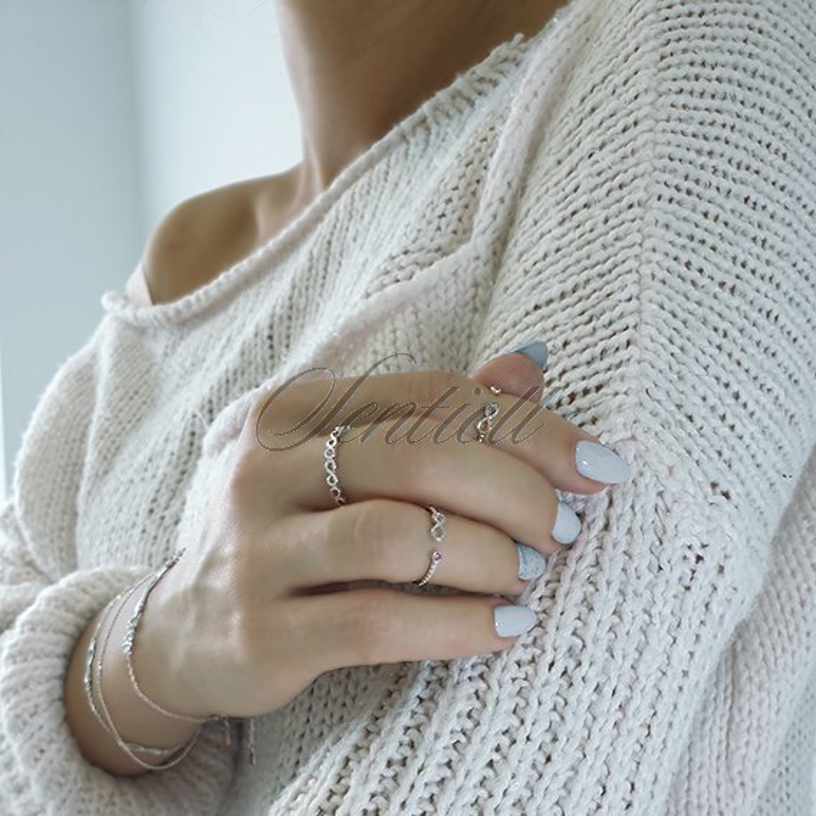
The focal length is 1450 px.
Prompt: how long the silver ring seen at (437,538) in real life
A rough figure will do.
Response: 2 centimetres

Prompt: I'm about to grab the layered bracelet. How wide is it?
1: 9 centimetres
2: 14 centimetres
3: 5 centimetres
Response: 3

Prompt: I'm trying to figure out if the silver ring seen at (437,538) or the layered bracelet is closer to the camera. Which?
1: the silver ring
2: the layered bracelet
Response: 1

